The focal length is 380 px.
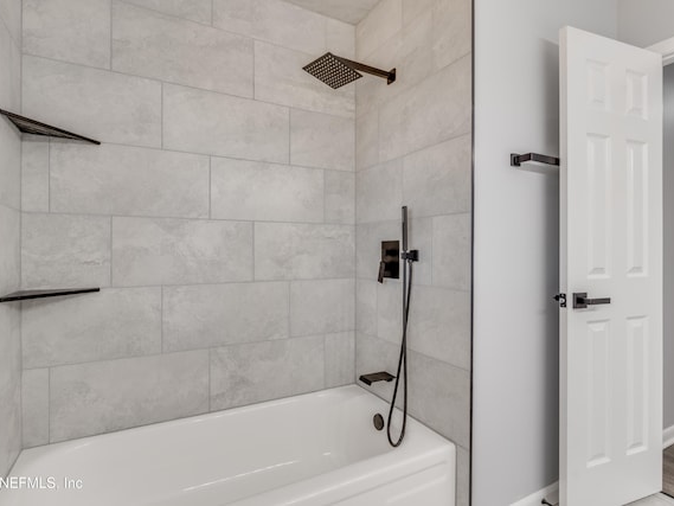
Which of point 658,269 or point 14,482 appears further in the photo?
point 658,269

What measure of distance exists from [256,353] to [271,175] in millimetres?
949

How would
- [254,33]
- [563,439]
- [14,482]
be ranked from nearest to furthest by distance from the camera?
[14,482] < [563,439] < [254,33]

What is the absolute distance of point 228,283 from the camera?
194cm

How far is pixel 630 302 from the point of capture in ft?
5.91

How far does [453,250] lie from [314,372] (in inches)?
42.4

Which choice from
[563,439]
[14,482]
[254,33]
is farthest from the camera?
[254,33]

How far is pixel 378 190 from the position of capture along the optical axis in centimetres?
212

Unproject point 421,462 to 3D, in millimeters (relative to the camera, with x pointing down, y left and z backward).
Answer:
(824, -329, -1512)

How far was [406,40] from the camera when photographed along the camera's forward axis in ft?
6.26

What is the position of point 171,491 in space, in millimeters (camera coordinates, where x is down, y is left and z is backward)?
(1071, 747, -1711)

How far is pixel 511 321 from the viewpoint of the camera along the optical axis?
1672 millimetres

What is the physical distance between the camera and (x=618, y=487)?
1784 mm

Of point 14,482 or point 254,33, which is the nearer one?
point 14,482

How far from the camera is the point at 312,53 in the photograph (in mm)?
2168

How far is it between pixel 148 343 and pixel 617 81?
2464 mm

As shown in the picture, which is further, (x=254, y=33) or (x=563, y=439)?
(x=254, y=33)

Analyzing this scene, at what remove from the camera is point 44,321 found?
1574 mm

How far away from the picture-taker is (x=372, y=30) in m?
2.17

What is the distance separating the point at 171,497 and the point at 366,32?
2593 millimetres

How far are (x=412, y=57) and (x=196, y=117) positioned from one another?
1.10 meters

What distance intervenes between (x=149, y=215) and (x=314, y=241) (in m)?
0.86

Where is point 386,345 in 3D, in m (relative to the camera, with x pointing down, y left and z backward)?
(0.49, -0.26, -2.06)
